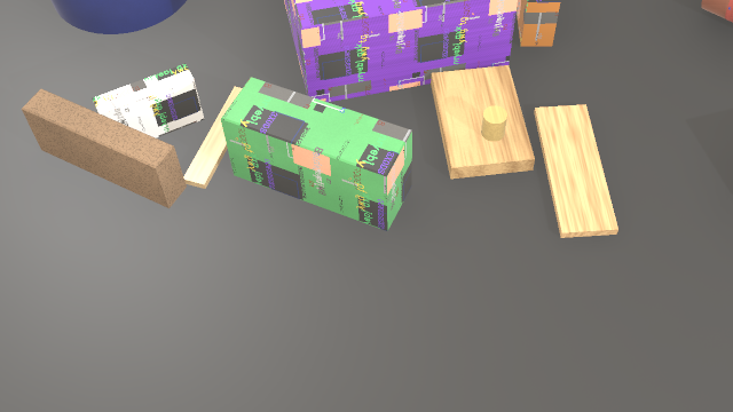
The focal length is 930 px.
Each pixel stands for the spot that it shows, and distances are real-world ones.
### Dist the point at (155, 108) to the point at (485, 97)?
18 centimetres.

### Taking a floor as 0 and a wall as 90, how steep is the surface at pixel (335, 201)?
90 degrees.

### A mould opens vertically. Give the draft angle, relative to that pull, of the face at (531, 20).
0 degrees.

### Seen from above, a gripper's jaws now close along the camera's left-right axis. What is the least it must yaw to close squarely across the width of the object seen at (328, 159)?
63 degrees.

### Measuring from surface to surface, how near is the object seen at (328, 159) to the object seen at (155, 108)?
3 centimetres.

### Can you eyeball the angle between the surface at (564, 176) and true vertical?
90 degrees.

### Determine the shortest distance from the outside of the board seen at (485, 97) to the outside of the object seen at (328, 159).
2 centimetres.

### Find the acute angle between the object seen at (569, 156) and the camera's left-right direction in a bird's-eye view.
87 degrees.

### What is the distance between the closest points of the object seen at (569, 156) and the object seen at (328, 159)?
7 centimetres.

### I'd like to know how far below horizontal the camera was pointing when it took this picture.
55 degrees.

